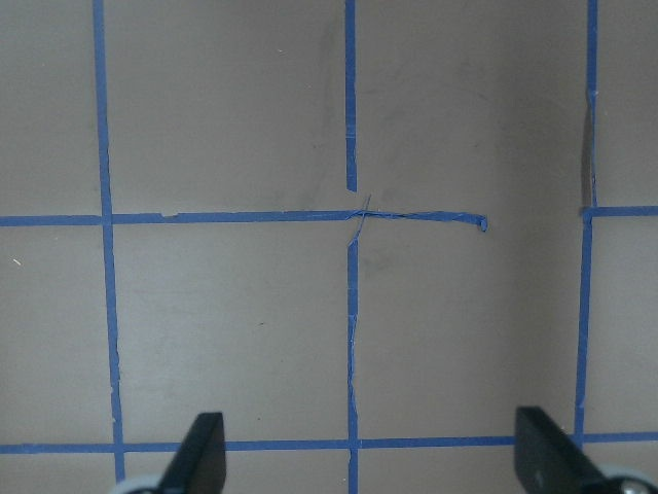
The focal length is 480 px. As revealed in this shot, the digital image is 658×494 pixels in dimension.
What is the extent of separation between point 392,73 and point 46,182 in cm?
36.0

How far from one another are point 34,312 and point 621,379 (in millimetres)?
616

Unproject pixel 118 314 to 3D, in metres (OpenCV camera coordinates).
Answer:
(-0.223, 0.073, 0.488)

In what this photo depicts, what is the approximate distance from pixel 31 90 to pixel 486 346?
1.719 ft

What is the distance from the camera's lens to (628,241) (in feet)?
1.594

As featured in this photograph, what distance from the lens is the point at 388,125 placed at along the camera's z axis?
47.2 centimetres

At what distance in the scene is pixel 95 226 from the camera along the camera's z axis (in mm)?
478

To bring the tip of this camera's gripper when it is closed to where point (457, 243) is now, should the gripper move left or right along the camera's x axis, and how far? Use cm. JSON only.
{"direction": "right", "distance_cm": 11.3}

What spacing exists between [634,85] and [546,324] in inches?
10.03

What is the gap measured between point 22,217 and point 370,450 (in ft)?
1.414

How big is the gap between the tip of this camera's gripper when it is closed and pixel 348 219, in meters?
0.333

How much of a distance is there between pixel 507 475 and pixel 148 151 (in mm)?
505

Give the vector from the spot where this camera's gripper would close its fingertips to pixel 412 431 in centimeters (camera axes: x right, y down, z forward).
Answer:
(7.1, 13.9, 34.4)

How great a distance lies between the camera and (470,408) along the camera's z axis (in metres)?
0.502

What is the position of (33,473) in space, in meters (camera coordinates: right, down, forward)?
(-0.323, 0.246, 0.504)

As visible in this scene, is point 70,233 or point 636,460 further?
point 636,460

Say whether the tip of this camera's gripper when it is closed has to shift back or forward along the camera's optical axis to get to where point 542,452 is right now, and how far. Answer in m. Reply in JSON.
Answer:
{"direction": "back", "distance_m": 0.033}

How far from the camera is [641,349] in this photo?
49.8cm

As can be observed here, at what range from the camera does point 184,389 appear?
0.497 metres

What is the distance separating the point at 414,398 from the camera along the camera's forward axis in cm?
50.0

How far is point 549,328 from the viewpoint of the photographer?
0.495 metres

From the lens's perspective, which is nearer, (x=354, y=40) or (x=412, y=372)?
(x=354, y=40)

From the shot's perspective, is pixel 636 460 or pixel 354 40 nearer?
pixel 354 40

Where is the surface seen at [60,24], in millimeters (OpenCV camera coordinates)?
(-266, -212, 456)

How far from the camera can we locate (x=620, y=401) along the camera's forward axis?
1.651 feet
